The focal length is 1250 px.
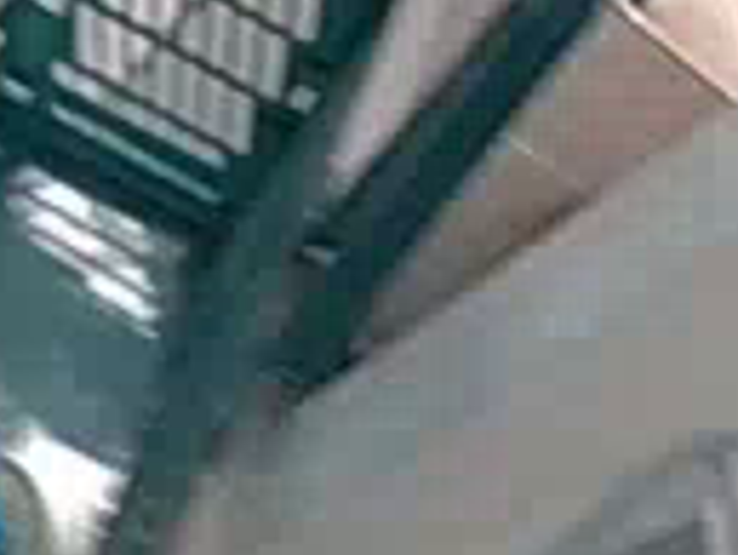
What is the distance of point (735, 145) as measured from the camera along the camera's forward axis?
0.905ft

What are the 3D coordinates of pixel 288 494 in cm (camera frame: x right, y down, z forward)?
(-2.3, 6.3, 36.2)

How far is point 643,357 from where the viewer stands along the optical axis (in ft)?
0.95

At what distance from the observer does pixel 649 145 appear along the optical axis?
121.9 centimetres

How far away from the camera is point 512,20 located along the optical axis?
19.0 centimetres

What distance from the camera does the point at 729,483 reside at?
290 mm

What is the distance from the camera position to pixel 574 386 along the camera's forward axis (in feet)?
0.98

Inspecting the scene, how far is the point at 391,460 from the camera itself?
32.9 cm

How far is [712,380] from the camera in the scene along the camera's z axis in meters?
0.29

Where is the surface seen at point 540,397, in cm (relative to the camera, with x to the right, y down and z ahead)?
(4.2, 2.9, 30.2)

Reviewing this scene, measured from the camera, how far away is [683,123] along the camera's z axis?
1200mm
